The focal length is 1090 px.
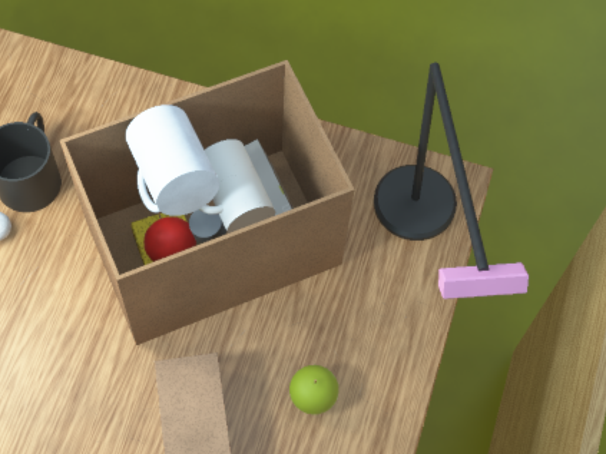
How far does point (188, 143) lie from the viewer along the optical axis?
1298mm

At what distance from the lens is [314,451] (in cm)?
138.8

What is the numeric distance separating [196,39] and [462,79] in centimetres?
59.9

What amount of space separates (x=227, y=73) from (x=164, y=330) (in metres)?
1.10

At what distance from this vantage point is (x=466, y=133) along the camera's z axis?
7.827 ft

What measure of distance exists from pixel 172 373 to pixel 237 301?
0.489 ft

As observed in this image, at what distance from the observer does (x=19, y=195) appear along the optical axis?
1475 mm

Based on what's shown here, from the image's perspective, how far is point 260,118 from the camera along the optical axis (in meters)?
1.47

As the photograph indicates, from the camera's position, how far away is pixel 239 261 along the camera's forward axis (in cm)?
134.6

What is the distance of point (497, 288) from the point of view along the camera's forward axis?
1.16 meters

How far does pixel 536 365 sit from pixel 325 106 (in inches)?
33.36

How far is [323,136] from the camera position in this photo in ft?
4.38

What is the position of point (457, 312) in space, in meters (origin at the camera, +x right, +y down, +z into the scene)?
(0.312, 0.173, 2.201)

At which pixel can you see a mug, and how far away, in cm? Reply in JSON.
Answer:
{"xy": [19, 161], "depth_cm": 155.2}

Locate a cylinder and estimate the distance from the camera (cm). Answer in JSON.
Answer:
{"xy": [207, 227], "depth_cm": 138.3}

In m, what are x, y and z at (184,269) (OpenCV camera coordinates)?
(-0.141, 0.051, 1.298)
